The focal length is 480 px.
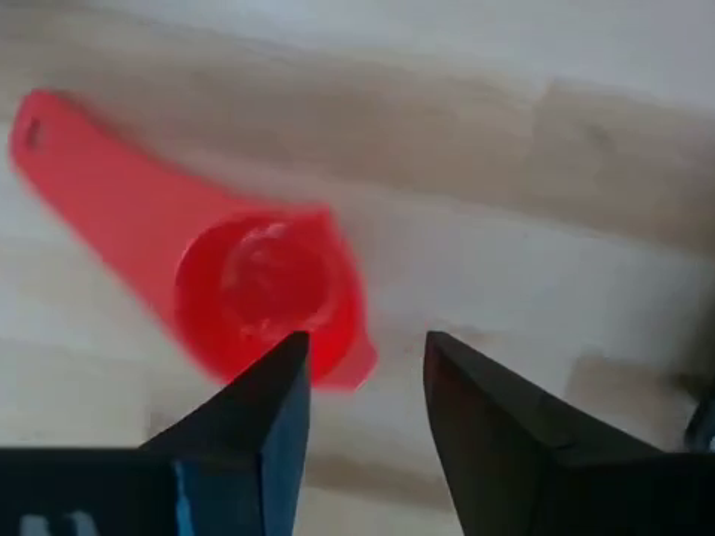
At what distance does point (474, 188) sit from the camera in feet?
0.548

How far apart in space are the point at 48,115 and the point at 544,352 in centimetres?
19.4

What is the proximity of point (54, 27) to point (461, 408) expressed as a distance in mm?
163

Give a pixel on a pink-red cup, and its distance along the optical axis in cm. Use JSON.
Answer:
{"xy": [258, 286], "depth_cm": 16.4}

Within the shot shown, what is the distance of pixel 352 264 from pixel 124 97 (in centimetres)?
9.4

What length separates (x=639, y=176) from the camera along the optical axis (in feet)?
0.549

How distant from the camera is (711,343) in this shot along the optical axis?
0.189 metres

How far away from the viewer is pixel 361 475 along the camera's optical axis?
0.674ft

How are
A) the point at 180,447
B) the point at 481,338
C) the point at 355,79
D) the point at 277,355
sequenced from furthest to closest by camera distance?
1. the point at 481,338
2. the point at 355,79
3. the point at 277,355
4. the point at 180,447

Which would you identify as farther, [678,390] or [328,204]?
[678,390]

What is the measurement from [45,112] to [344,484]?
18.2 centimetres

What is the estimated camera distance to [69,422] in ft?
0.636

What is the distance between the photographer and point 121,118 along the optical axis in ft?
0.510

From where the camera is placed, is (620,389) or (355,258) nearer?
(355,258)

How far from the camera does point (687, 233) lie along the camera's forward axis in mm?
174

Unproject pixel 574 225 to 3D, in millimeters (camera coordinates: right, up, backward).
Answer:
(74, 15, -172)

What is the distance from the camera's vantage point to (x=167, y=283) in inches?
6.24

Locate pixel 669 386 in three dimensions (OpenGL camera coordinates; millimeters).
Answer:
(120, -46, -195)
